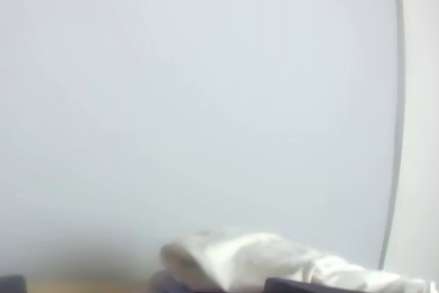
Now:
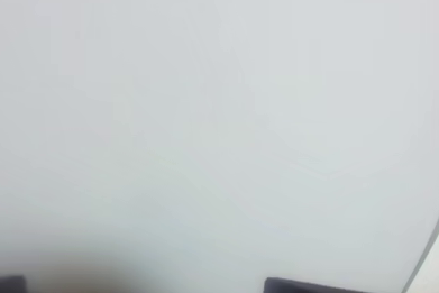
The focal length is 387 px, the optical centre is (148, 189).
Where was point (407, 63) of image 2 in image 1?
[312, 25]
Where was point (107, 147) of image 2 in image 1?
[88, 137]
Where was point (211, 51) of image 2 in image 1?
[154, 48]
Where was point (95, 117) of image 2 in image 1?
[76, 114]
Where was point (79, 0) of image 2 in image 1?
[51, 28]
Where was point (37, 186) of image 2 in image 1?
[36, 182]
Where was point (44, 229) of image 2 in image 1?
[46, 221]
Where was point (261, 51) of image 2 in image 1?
[191, 40]
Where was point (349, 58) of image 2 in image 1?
[262, 32]
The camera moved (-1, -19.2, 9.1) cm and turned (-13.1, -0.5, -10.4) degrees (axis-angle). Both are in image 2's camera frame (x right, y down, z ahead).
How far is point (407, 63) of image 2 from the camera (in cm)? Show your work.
Match in image 1: (312, 25)
Lens distortion: too large to triangulate
Estimated depth ≈ 45.7 cm
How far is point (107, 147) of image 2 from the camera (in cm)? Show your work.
Match in image 1: (88, 137)
Lens distortion: small
Corrected for the turn = (88, 137) rotated by (13.1, 0.5, 10.4) degrees = (107, 32)
Parallax in y = 32 − 147 = -115 px
Pixels from centre = 32 − 189 = -157 px
Depth = (focal length × move down − pixels from centre × move ahead) ÷ parallax = (387 × (-19.2) − (-157) × 9.1) ÷ (-115) = (-7430.4 − (-1428.7)) ÷ (-115) = -6001.7 ÷ (-115) = 52.2 cm
